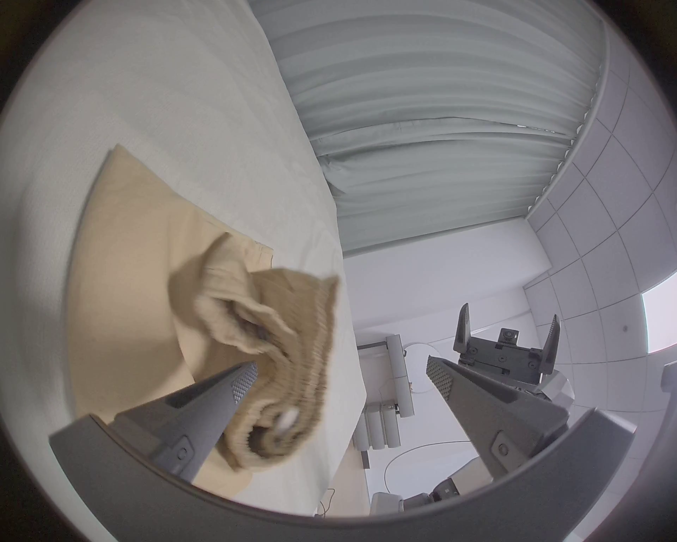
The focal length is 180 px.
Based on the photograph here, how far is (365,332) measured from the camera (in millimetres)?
2402

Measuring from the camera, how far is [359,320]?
2069 millimetres

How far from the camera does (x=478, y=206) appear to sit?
1571 mm

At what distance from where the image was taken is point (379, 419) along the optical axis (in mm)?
1789

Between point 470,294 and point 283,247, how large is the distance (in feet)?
7.207

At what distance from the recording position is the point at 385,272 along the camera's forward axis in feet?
6.759

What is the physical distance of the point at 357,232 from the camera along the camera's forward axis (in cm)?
180.5

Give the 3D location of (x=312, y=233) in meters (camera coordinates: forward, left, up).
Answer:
(0.591, 0.082, 0.124)

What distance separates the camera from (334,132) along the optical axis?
94.0 centimetres

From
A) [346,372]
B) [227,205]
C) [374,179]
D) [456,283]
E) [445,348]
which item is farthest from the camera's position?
[445,348]

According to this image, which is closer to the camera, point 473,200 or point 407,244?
point 473,200

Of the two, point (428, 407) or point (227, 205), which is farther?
point (428, 407)

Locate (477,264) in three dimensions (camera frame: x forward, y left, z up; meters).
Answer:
(1.814, -1.631, 0.088)

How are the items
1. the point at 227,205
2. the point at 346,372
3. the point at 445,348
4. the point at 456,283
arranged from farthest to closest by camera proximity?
1. the point at 445,348
2. the point at 456,283
3. the point at 346,372
4. the point at 227,205

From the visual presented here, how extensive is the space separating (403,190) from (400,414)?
95.57 inches

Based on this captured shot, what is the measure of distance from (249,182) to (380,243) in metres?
1.847

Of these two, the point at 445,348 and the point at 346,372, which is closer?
the point at 346,372

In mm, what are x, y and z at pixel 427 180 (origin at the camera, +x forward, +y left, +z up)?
(1293, -724, 732)

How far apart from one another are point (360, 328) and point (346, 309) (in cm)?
159.9

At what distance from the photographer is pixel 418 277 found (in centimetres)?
197.8

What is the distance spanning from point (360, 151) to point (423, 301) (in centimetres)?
162.9

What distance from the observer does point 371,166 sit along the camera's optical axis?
1.165 metres

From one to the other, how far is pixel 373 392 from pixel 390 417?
45.6 centimetres
